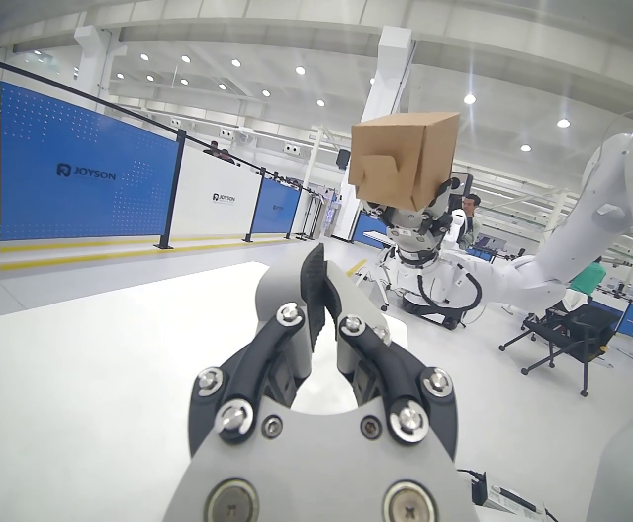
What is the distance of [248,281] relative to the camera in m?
0.715

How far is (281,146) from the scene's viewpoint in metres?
6.172

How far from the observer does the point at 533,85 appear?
3920 mm

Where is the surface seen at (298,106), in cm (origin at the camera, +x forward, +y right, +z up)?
(593.6, -62.1, 397.3)

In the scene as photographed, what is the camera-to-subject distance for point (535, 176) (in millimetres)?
5319

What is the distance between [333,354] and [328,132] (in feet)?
21.784

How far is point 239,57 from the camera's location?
5077 millimetres

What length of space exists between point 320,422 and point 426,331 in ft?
9.232

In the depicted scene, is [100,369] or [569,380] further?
[569,380]

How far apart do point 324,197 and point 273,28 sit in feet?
11.571

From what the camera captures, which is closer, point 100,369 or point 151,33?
point 100,369

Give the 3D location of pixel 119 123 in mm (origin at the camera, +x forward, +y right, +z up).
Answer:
(1714, -1562, 1060)

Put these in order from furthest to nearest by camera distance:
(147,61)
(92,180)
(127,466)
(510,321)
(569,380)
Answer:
1. (147,61)
2. (510,321)
3. (569,380)
4. (92,180)
5. (127,466)

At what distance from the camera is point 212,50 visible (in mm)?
4999

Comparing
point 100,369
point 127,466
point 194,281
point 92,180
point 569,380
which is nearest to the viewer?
point 127,466

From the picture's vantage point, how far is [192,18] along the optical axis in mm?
4173

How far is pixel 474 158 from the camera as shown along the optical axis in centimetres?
565.5

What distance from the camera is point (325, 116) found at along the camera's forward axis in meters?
5.991

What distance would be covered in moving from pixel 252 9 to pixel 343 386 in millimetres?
6168

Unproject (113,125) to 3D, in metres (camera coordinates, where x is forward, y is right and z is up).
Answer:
(1.691, -1.590, 1.033)

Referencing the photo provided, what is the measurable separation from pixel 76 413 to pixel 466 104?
668.5 cm

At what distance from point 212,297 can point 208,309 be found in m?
0.058

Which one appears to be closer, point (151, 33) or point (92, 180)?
point (92, 180)
